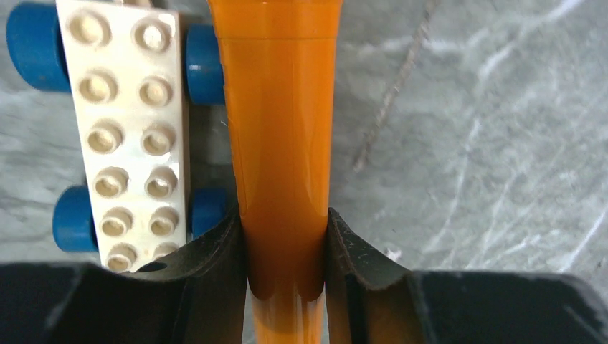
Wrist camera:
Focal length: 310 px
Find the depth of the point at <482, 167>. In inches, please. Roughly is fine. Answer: 7 inches
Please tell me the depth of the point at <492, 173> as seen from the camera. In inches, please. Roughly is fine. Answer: 7 inches
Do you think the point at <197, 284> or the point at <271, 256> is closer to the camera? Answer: The point at <197, 284>
